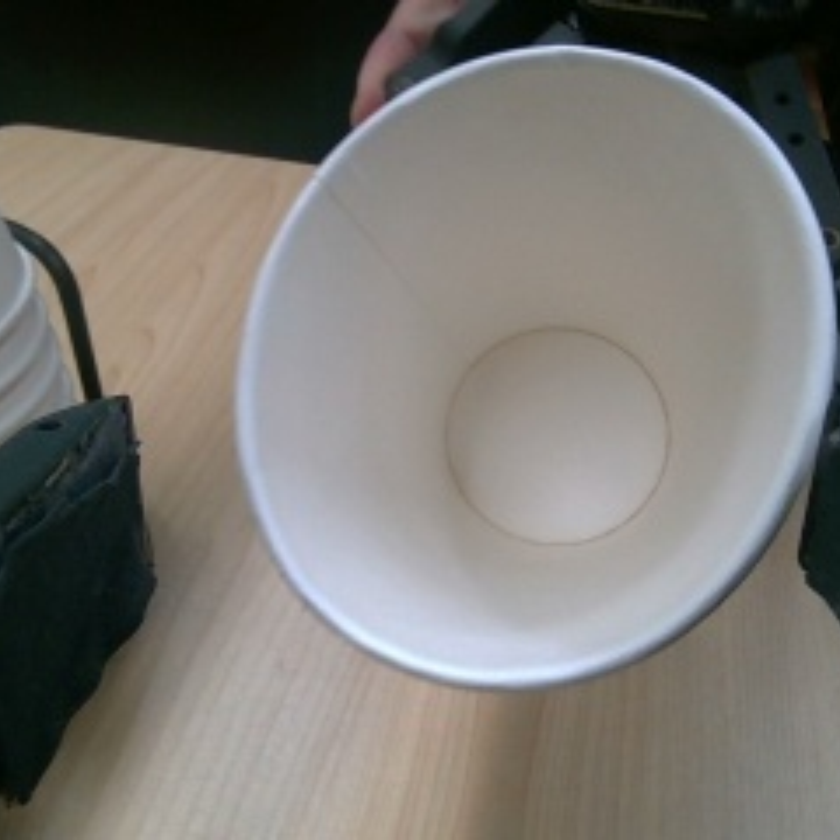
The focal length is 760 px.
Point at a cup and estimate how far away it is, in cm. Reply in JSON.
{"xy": [537, 376], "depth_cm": 15.9}
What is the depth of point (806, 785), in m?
0.24
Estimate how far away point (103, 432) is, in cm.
8.6
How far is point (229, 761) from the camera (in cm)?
24.4
